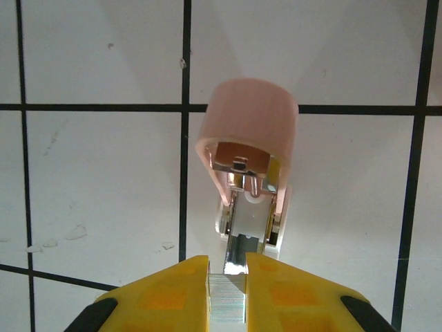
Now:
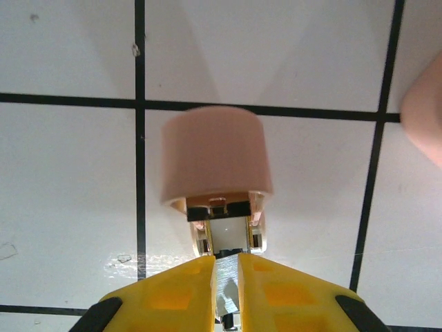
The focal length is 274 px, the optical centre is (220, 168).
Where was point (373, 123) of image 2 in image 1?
[412, 117]
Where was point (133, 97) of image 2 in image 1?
[180, 102]
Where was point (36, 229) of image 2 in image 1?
[101, 215]
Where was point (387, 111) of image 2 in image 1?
[427, 104]
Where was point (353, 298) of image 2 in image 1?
on the gripper
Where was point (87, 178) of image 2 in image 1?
[141, 172]
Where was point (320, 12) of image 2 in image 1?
[347, 15]
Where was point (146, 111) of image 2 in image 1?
[190, 113]
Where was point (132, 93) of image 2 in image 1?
[179, 98]
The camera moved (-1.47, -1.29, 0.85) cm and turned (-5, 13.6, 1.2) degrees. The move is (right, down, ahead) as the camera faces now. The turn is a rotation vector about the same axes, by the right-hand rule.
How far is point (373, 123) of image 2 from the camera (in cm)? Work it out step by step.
Match in image 1: (412, 117)
Lens distortion: small
Corrected for the turn = (412, 117) rotated by (5, -13.6, -1.2) degrees = (329, 97)
Disparity in x = 329 - 373 = -44 px
Pixels from centre = 329 - 220 = 109 px
Depth = (focal length · move right - pixels from centre · move ahead) / disparity = (274 · (-1.47) - 109 · 0.85) / (-44) = (-402.78 - 92.65) / (-44) = -495.43 / (-44) = 11.3 cm
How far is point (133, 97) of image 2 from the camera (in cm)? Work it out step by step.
Match in image 1: (180, 102)
Lens distortion: small
Corrected for the turn = (180, 102) rotated by (5, -13.6, -1.2) degrees = (106, 72)
Disparity in x = 106 - 133 = -27 px
Pixels from centre = 106 - 220 = -114 px
Depth = (focal length · move right - pixels from centre · move ahead) / disparity = (274 · (-1.47) - (-114) · 0.85) / (-27) = (-402.78 - (-96.9)) / (-27) = -305.88 / (-27) = 11.3 cm
